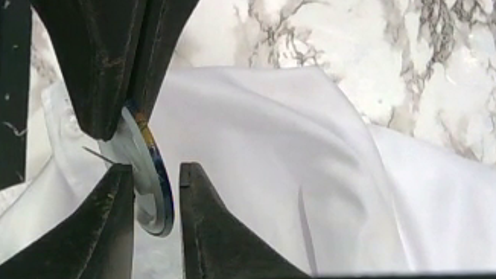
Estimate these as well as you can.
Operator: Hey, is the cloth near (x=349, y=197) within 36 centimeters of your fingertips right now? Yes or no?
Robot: Yes.
